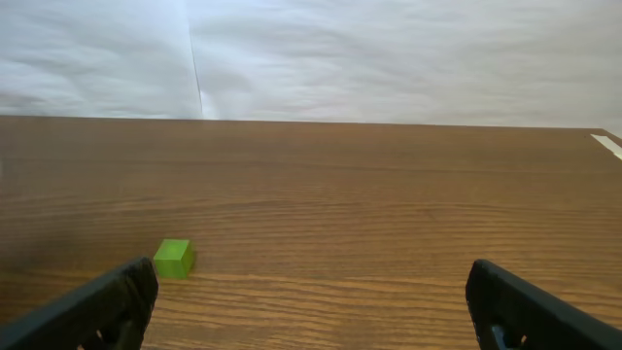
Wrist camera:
| jaw tip to the green cube distance (mm) | 245 |
